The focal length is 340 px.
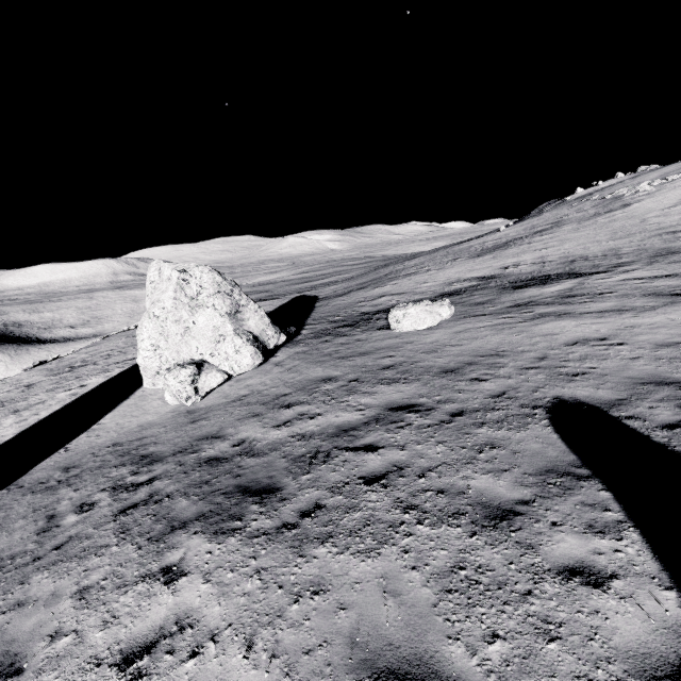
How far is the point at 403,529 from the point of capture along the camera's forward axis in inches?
207

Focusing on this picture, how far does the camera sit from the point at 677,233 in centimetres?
2314

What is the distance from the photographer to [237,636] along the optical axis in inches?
166

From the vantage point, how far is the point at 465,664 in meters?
3.52

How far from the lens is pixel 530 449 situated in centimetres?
642

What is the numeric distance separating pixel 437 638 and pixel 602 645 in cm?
163

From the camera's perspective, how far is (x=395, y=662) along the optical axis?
3.65 meters

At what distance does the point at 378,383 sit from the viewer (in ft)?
35.3

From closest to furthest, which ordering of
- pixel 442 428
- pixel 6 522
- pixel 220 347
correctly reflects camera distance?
pixel 442 428, pixel 6 522, pixel 220 347

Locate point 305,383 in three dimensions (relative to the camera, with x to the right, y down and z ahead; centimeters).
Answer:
(-127, 159, 1254)

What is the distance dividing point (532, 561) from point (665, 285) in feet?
51.1

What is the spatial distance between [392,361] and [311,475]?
6.37m

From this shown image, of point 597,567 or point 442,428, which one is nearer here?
point 597,567

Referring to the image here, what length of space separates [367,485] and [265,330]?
11.8 meters

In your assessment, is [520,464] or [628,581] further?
[520,464]

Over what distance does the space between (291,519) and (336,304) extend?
2444cm

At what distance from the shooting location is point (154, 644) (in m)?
4.45

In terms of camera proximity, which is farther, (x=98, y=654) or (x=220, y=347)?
(x=220, y=347)

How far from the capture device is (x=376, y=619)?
4.09 metres

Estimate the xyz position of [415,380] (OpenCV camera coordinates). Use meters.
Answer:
(2.29, 1.22, 10.41)

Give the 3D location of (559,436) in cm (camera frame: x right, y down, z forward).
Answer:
(425, 187, 661)

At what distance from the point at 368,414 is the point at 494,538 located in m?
4.61

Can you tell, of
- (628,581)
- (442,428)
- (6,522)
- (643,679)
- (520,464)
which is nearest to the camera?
(643,679)
